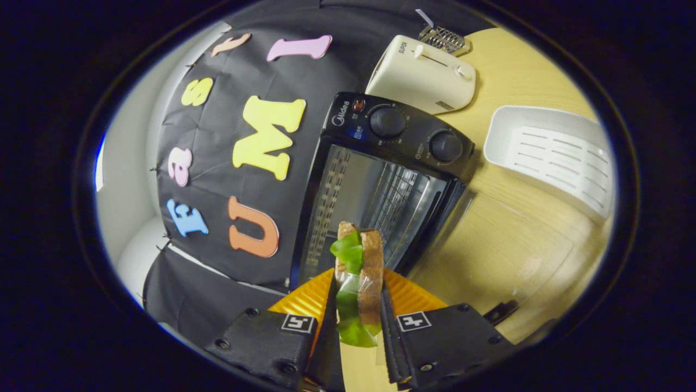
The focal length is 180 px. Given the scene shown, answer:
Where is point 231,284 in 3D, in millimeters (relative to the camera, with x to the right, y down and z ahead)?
(-617, 501, 655)

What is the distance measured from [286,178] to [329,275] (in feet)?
2.040

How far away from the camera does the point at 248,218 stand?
70.9 centimetres

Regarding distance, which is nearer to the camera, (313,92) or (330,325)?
(330,325)

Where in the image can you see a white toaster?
(421, 73)

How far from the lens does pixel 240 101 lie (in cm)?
53.9

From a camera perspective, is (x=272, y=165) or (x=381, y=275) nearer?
(x=381, y=275)

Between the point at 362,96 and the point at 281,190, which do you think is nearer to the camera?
the point at 362,96

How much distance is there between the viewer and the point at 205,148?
608mm

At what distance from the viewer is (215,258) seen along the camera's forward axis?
67.6 cm

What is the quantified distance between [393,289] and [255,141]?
0.754 m

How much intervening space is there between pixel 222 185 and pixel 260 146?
0.296 m

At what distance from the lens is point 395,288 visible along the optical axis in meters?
0.101

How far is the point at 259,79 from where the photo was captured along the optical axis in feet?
1.628

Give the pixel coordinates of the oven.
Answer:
[380, 185]

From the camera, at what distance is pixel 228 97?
521 millimetres

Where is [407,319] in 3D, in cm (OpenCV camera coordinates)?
(2.8, 6.5, 6.2)

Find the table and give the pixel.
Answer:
(522, 81)

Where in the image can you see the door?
(505, 256)

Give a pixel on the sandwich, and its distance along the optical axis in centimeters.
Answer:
(370,261), 11.1 centimeters

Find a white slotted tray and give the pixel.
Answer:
[549,158]

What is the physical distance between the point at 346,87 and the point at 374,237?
2.120ft

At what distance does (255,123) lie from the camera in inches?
23.18
